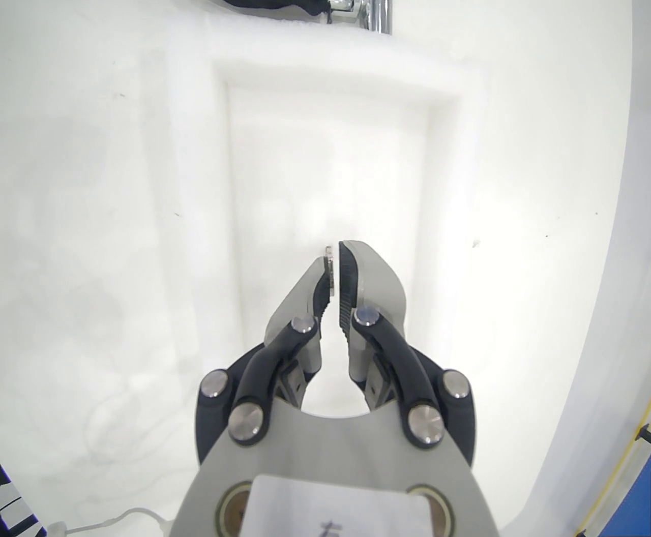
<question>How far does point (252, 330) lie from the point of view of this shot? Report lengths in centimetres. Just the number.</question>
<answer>17.1</answer>
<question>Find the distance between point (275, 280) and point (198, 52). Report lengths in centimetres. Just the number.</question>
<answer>13.8</answer>
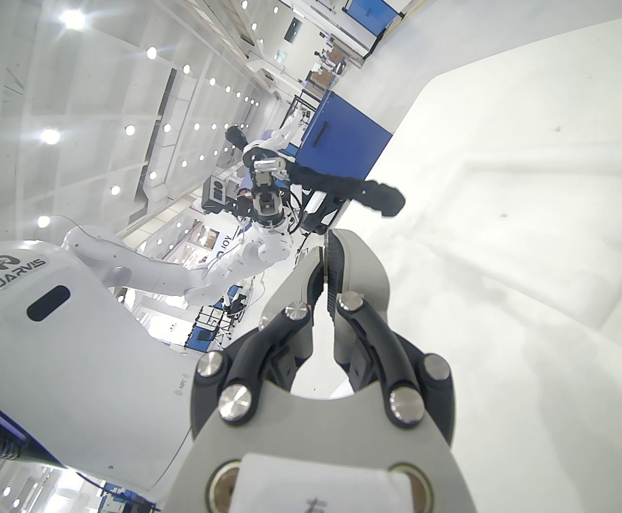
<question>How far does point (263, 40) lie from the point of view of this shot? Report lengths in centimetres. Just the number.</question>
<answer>594.7</answer>
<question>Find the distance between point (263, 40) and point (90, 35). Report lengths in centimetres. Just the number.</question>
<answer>466.1</answer>
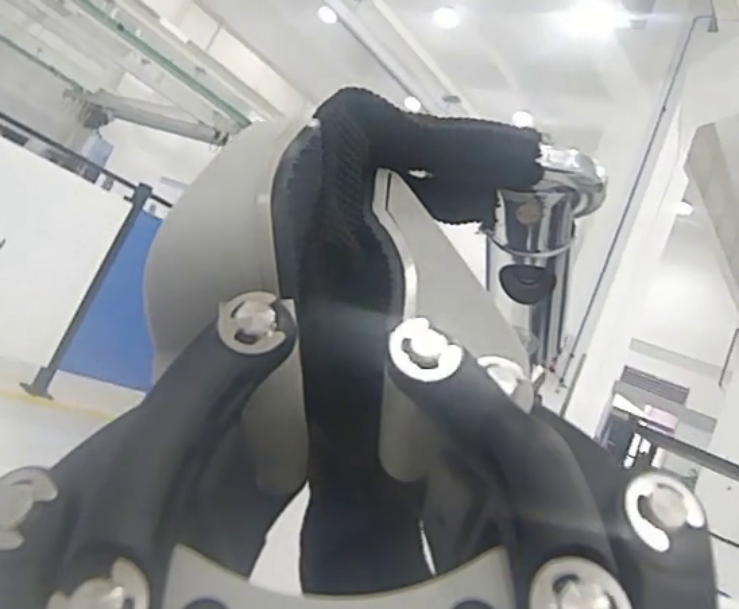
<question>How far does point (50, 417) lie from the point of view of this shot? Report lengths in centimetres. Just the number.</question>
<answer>308.3</answer>
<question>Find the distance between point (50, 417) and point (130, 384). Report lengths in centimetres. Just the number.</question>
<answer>56.6</answer>
